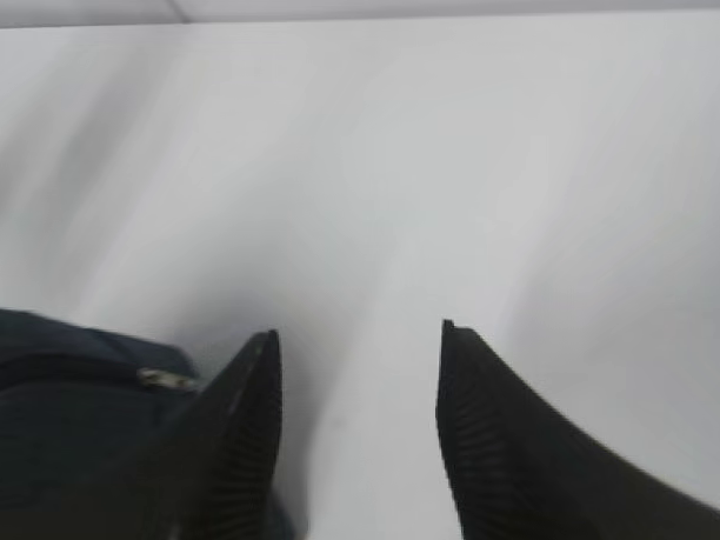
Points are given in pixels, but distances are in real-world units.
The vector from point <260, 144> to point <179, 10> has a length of 19 cm.
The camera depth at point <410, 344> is 29 cm.
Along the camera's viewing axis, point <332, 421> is 29 cm out.
